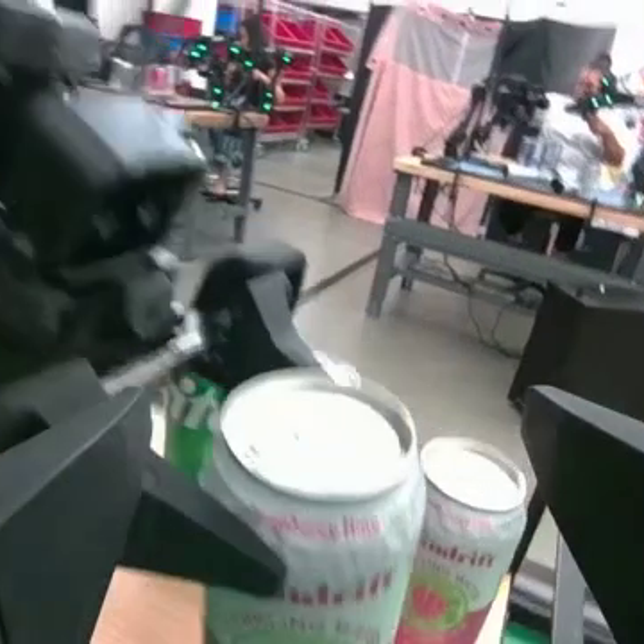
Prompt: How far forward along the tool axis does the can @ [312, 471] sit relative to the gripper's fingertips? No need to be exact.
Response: Around 3 cm to go.

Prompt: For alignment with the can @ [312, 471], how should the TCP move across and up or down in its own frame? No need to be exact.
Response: It's 1 cm to the left and 3 cm down.

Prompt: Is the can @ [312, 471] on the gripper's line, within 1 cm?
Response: Nope.

